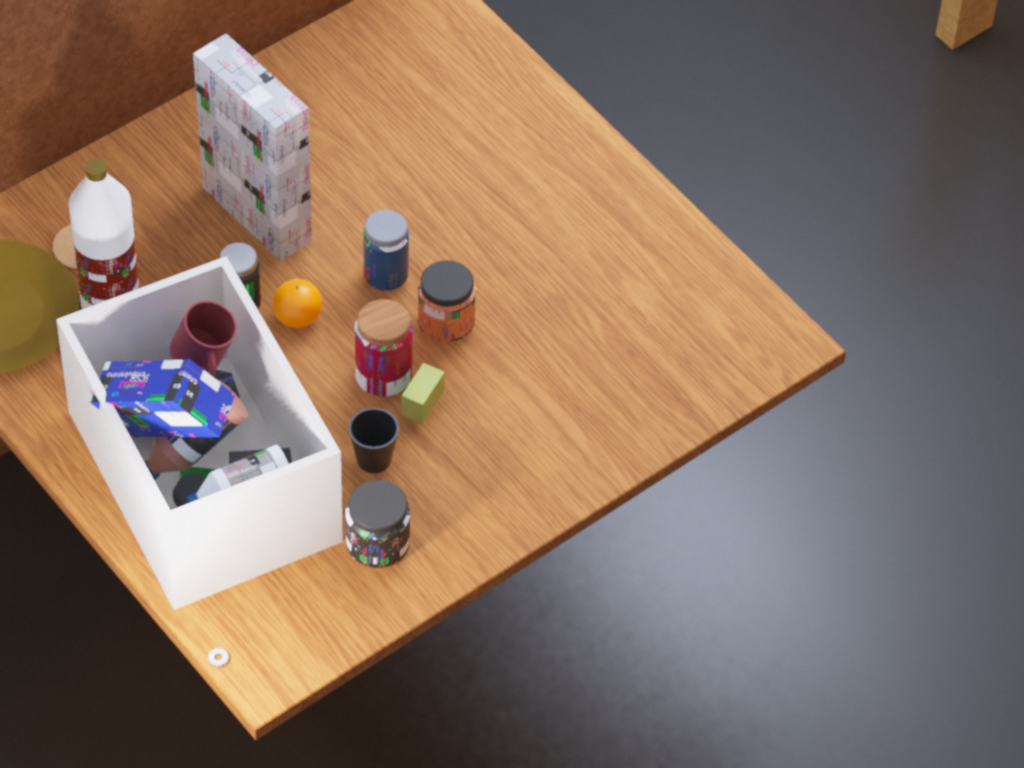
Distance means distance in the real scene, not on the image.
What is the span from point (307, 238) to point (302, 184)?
13.2 centimetres

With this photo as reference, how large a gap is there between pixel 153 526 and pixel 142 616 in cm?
85.3

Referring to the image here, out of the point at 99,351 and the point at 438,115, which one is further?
the point at 438,115

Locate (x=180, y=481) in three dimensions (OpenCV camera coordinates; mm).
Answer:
(-458, 135, 4618)

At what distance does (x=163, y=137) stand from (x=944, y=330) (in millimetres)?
1464

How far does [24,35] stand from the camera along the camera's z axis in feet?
16.034

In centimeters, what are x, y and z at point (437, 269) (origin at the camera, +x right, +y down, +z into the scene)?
(-11.0, -16.8, 491.2)

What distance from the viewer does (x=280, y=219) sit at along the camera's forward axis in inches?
195.36

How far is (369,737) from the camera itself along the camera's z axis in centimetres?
528.6

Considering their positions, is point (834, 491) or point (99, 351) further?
point (834, 491)

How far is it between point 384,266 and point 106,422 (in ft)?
1.806

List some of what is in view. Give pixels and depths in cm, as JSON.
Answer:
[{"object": "bottle", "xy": [102, 237], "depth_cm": 479.4}, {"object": "jar", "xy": [383, 348], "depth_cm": 479.9}]

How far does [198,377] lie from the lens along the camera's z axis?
4.553 metres

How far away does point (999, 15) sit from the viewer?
625.1 cm

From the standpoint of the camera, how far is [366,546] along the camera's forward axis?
4.670 meters

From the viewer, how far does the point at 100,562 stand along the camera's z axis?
546.8 centimetres

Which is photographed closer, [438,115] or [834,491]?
[438,115]

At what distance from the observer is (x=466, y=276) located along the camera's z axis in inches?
193.16
